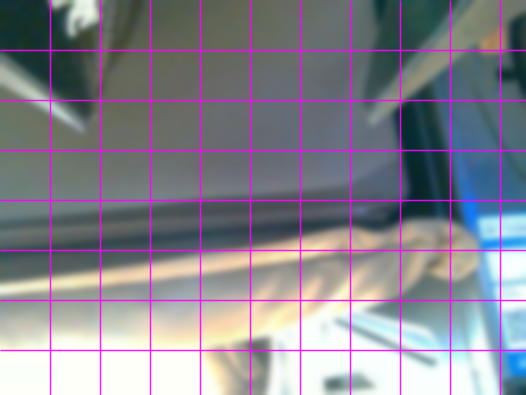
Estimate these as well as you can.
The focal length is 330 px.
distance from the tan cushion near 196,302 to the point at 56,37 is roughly 216 mm
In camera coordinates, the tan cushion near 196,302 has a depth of 259 mm.
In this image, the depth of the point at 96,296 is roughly 249 mm.
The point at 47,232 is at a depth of 271 mm.
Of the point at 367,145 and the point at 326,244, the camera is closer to the point at 326,244.
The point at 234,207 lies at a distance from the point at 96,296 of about 128 mm.
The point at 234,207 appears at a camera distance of 288 mm.
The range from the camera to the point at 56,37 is 84 mm.
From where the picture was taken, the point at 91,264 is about 246 mm away.
